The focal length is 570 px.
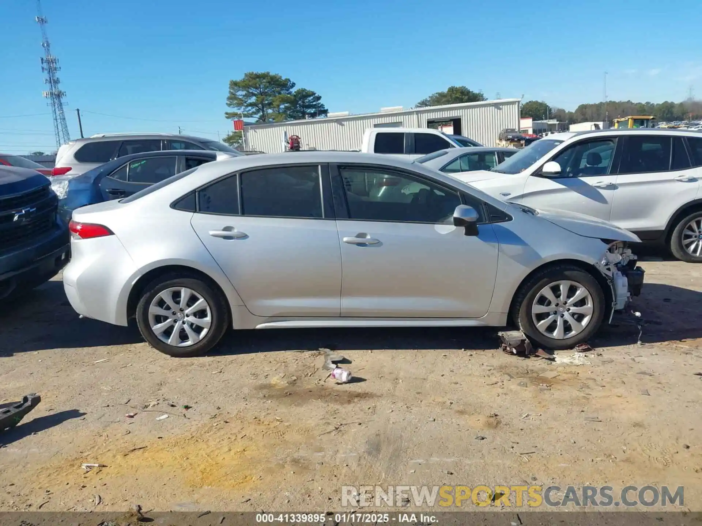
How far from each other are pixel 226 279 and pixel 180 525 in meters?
2.21

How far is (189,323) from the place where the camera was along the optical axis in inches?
187

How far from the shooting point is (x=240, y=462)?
10.8 feet

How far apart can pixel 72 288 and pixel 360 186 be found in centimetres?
260

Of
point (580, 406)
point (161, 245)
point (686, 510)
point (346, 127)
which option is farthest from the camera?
point (346, 127)

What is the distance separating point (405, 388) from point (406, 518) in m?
1.43

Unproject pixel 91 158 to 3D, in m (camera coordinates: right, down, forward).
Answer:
(-4.90, -1.98, 10.78)

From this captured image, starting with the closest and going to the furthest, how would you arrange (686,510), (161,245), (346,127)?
(686,510), (161,245), (346,127)

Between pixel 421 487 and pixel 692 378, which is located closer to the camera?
pixel 421 487

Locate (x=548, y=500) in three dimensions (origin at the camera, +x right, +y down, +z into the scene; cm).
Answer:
(102, 123, 293)

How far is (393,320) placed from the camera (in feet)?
15.7

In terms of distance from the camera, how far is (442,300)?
4734mm

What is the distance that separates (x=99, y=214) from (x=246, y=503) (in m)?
3.00

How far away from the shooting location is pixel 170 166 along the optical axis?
8.58m

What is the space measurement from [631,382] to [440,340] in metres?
1.59

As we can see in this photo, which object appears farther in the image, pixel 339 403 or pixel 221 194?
pixel 221 194

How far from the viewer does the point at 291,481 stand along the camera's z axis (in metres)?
3.12

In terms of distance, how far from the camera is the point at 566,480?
309 centimetres

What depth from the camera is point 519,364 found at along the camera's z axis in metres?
4.61

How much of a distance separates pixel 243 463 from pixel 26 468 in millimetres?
1273

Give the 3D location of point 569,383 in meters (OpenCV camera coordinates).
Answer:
(1.62, 0.90, 4.24)

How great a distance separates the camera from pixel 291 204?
4.77 meters
